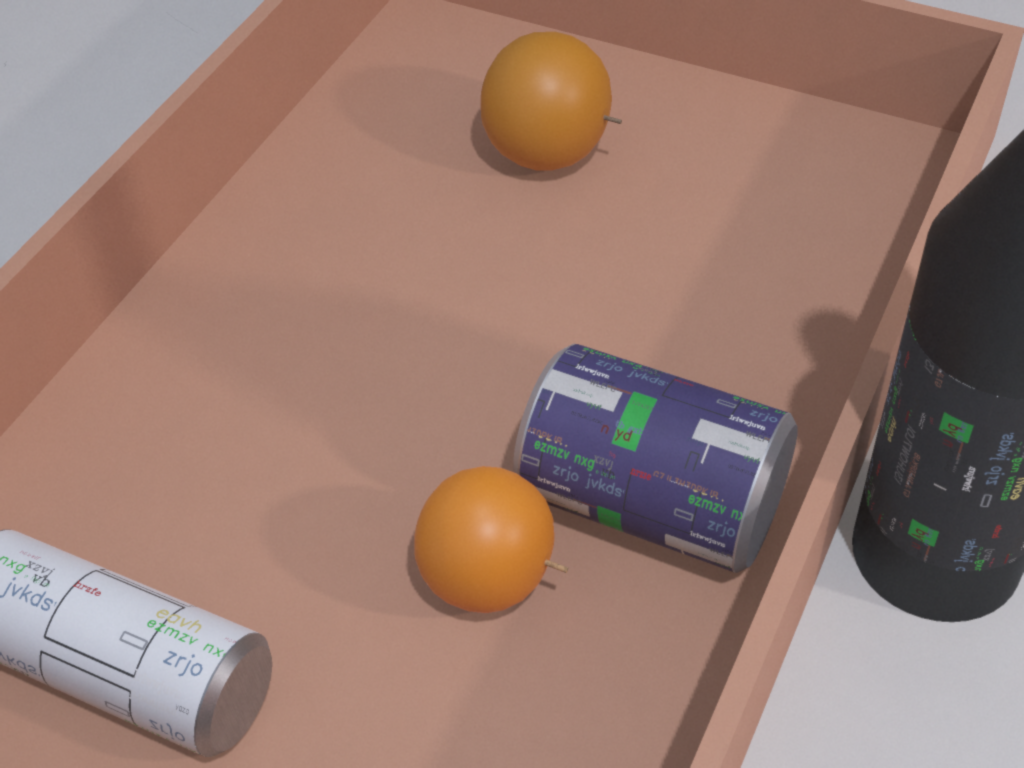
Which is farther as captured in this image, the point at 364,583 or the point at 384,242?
the point at 384,242

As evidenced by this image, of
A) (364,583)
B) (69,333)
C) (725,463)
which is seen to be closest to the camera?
(725,463)

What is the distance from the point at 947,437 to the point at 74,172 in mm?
538

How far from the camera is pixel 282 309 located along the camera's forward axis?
2.566ft

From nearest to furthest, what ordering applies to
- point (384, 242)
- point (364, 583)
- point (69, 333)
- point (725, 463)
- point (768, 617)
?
point (768, 617) < point (725, 463) < point (364, 583) < point (69, 333) < point (384, 242)

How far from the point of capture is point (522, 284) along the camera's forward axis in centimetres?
79.0

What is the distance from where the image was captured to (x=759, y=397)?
73.3 cm

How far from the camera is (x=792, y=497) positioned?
0.692 m

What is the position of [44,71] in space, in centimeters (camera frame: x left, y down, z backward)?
(29.4, -19.7, -93.0)

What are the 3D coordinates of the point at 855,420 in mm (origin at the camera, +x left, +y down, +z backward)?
(-146, 16, -629)

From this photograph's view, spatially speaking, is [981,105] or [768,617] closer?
[768,617]

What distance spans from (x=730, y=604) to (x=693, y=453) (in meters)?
0.078

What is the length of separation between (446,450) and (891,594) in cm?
21.8

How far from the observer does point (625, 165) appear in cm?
85.1

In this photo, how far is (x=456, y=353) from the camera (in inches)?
29.84

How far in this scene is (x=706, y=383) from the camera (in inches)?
29.13

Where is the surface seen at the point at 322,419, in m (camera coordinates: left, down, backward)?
(0.094, 0.018, -0.731)

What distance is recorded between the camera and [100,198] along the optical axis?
744 millimetres

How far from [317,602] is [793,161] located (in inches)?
15.17

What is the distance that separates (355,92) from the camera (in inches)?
35.54

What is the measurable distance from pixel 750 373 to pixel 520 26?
1.051 ft

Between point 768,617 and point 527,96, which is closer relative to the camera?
point 768,617

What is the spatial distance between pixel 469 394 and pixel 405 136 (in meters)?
0.207
